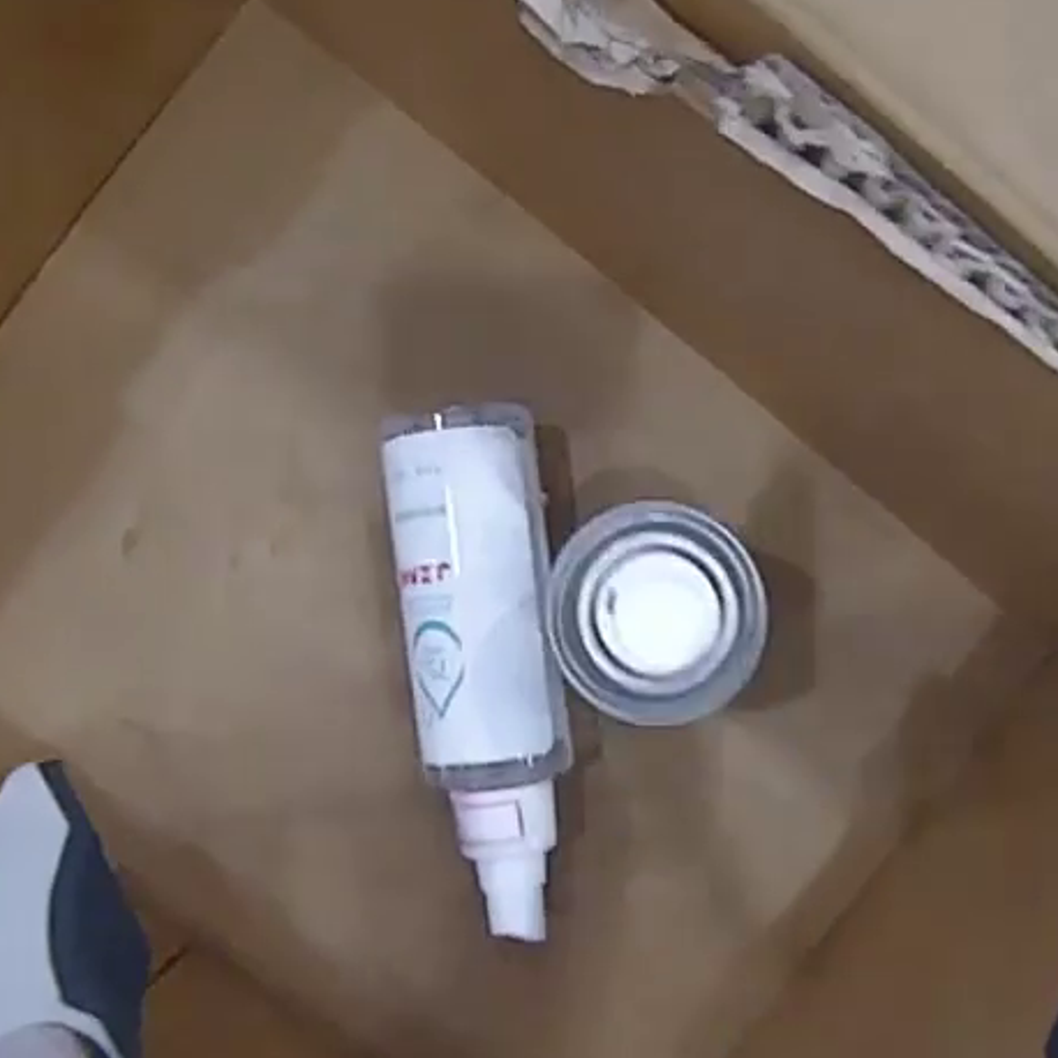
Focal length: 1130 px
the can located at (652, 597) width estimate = 1.6 inches
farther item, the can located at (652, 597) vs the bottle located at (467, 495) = the bottle
